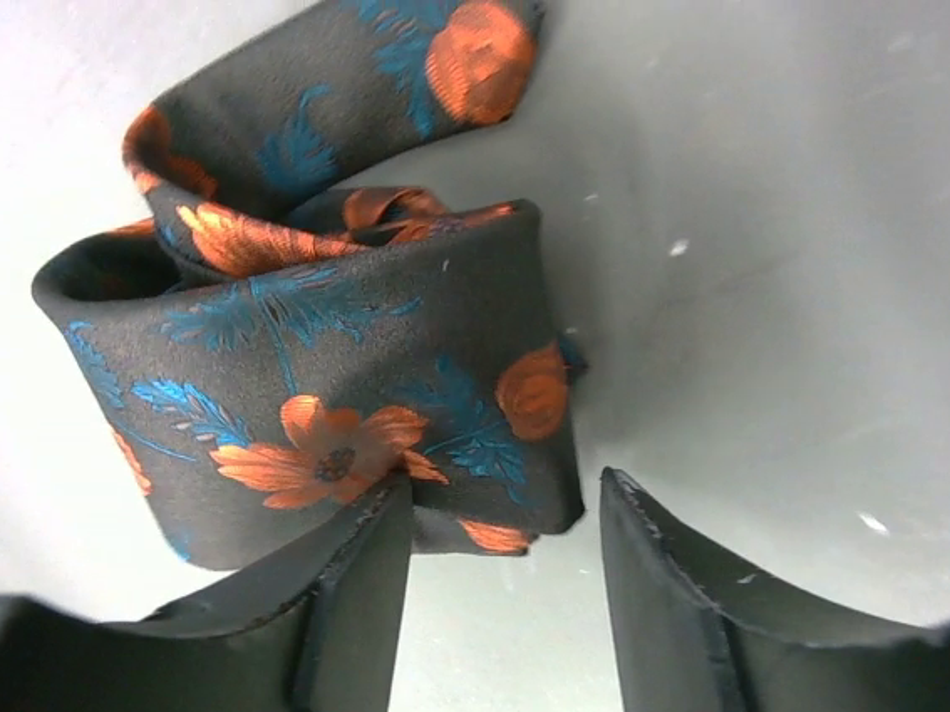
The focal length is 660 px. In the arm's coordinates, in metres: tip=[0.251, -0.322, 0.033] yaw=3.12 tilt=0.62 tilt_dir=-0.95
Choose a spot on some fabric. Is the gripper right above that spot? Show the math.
Fabric: at (285, 339)
Where the gripper would land: (505, 487)
Error right in the picture ≈ -0.027 m
Error up in the picture ≈ 0.041 m
Picture right, in the arm's axes = (cos(yaw), sin(yaw)) = (cos(3.12), sin(3.12)) = (-1.000, 0.022)
Picture up, in the arm's axes = (-sin(yaw), cos(yaw)) = (-0.022, -1.000)
Move = error right · picture right + error up · picture up = -0.027 · (-1.000, 0.022) + 0.041 · (-0.022, -1.000) = (0.026, -0.042) m
New position = tip + move = (0.251, -0.322) + (0.026, -0.042) = (0.277, -0.364) m
Distance to move = √(0.026² + (-0.042)²) = 0.049 m
Lined up (within 0.02 m)? 0.049 ≥ 0.02, so no
